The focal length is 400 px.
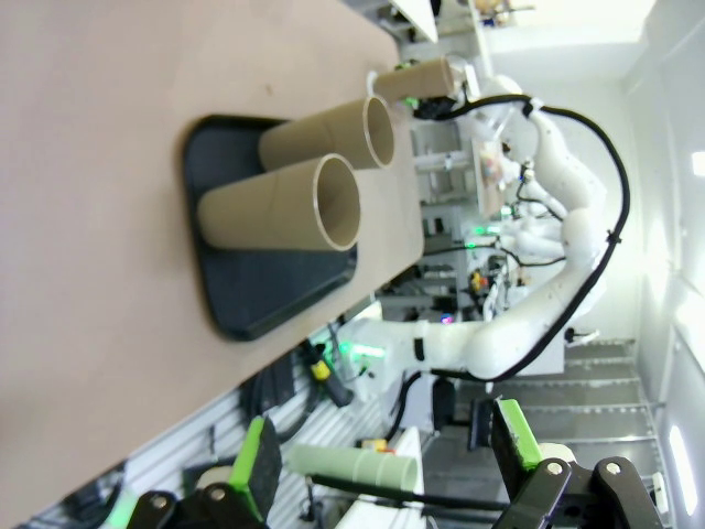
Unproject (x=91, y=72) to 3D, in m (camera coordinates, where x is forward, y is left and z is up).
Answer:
(0.278, 0.238, 0.181)

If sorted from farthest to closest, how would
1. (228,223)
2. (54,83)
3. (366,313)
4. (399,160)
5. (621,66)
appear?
(621,66) → (366,313) → (399,160) → (228,223) → (54,83)

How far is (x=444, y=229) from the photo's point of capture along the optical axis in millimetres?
2434

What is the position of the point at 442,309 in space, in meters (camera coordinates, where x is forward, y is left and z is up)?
(2.634, -0.597, -0.251)

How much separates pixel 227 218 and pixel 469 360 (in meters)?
0.650

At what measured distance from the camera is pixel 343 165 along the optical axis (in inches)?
14.40

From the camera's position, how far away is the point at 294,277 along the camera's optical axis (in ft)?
1.823

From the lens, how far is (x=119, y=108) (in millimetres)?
311

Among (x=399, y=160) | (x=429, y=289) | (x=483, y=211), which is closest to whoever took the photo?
(x=399, y=160)

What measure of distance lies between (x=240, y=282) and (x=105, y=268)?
0.578ft

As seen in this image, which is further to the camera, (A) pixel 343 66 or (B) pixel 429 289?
(B) pixel 429 289

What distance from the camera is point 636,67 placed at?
3.221 m

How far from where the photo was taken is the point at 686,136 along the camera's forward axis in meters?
2.466

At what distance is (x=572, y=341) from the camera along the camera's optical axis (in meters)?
2.677

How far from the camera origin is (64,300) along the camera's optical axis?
10.60 inches

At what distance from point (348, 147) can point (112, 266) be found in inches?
10.63

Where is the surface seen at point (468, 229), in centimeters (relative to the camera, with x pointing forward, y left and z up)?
(237.4, -70.5, 25.4)

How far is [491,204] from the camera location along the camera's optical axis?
7.099 ft

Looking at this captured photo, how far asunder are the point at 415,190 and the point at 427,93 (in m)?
0.291

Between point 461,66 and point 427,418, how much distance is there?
2195 mm

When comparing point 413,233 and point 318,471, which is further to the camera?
point 413,233

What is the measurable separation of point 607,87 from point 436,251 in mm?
3672

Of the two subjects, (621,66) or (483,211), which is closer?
(483,211)
